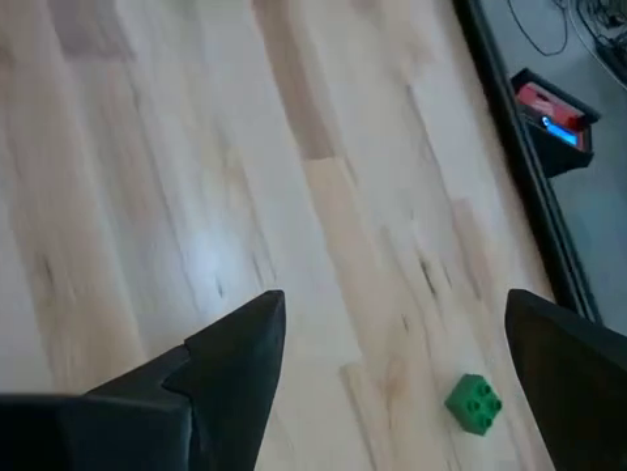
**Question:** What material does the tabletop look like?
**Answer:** Wood

**Question:** What is the range offset of point (342, 359) behind point (77, 330)? Tell me briefly.
**Answer:** Estimated 2.3 inches.

**Question:** What distance is there between the green block at (474, 402) and point (77, 330)? Tell me briefly.
**Answer:** That's roughly 10.5 inches.

**Question:** camera distance: point (340, 151) less than point (207, 353)? (Y/N)
**Answer:** N

**Question:** Tell me the distance from the viewpoint to the green block at (474, 402). Tell me briefly.
**Answer:** 12.1 inches from the camera.

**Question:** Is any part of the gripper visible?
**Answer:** Yes, its dark fingers are.

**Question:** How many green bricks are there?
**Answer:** There is one green brick.

